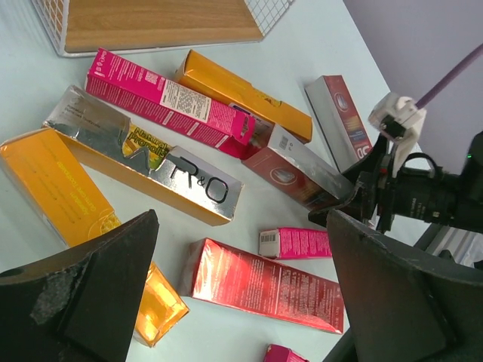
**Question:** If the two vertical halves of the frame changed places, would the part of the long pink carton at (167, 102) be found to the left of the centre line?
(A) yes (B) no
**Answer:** B

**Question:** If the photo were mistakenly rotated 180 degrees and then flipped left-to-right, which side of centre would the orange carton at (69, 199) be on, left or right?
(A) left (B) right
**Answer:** A

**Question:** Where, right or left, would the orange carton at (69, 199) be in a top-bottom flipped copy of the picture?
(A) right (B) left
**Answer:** B

